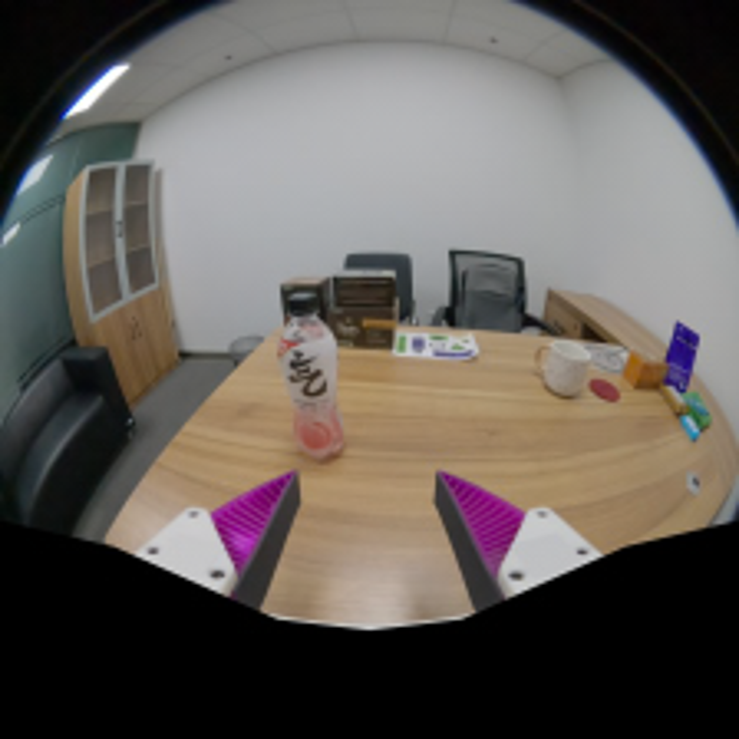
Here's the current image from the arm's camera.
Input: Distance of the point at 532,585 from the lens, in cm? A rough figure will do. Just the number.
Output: 5
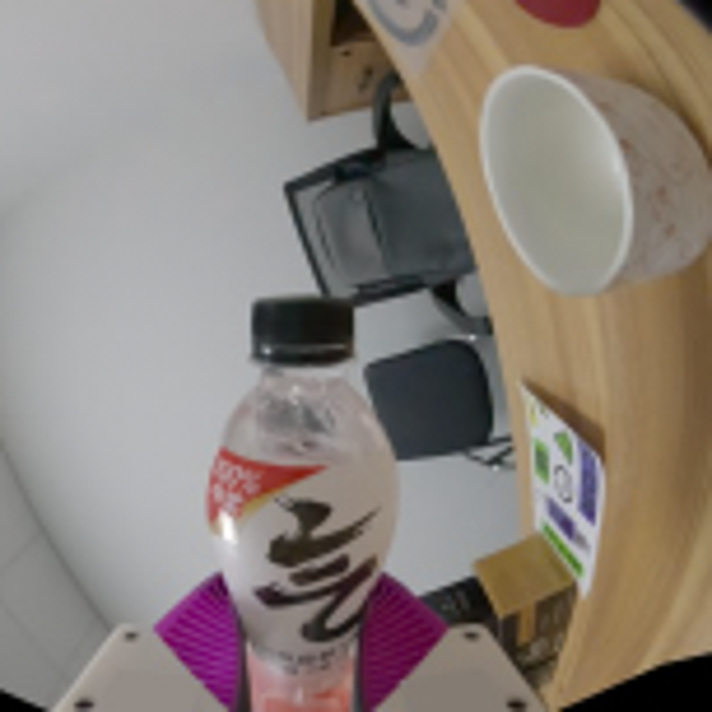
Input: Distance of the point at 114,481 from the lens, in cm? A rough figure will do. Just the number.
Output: 151
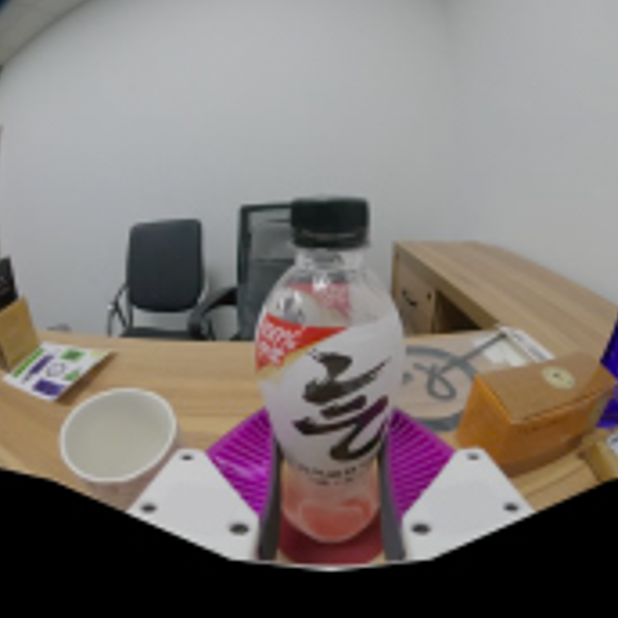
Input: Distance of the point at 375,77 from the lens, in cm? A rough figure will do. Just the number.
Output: 119
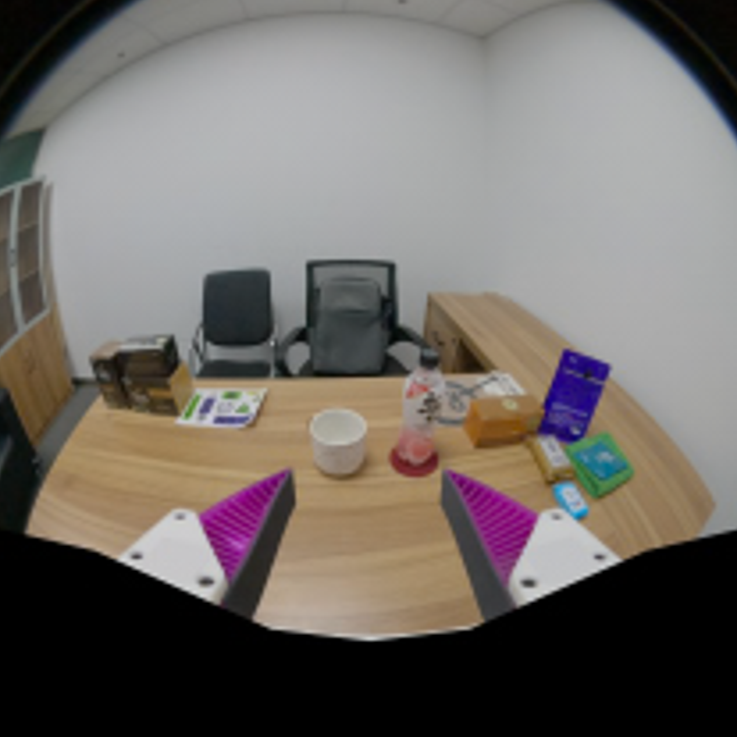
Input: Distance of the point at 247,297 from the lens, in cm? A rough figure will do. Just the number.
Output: 143
